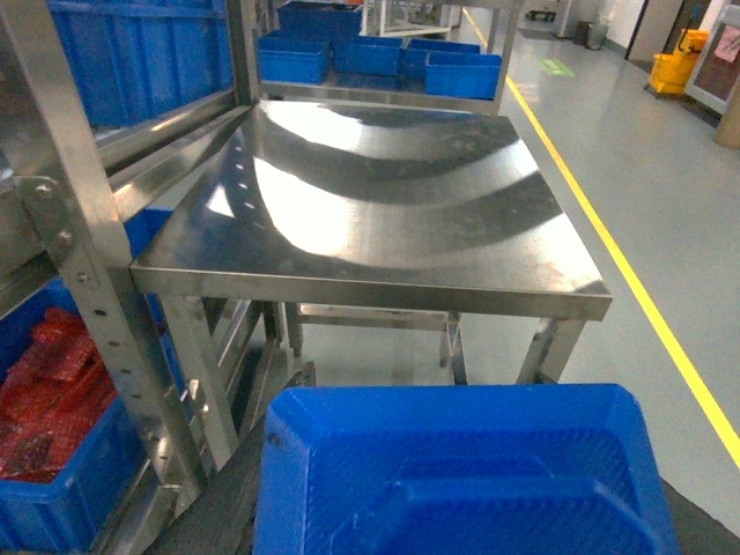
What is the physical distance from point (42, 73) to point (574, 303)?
54.8 cm

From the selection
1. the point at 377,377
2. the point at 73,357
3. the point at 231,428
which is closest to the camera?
the point at 231,428

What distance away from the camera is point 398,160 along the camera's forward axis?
2.646 ft

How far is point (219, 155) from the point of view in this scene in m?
0.773

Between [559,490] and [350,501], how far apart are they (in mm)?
33

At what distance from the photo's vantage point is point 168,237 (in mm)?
566

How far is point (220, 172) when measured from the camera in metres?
0.721

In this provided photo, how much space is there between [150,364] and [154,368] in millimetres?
13

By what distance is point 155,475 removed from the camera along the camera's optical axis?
0.783 meters

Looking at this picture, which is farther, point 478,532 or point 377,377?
point 377,377

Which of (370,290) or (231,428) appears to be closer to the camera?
(370,290)

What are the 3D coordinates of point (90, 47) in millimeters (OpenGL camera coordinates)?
(-426, 355, -682)

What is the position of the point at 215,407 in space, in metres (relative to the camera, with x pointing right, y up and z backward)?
(-0.247, -0.177, -0.696)

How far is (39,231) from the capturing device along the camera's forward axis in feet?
1.429

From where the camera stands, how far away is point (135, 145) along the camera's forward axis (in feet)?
2.022

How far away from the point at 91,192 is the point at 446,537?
1.584 feet

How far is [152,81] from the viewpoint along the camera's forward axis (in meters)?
0.735

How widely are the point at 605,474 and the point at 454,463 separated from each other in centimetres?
2.4

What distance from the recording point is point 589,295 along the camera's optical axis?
0.527m

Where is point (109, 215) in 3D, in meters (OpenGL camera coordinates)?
(-0.275, 0.075, -0.470)

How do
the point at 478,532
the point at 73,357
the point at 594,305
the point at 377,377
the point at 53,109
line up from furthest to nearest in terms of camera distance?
the point at 377,377 > the point at 73,357 > the point at 594,305 > the point at 53,109 > the point at 478,532

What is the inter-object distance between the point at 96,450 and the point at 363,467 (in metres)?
0.736

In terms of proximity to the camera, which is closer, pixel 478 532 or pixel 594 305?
pixel 478 532
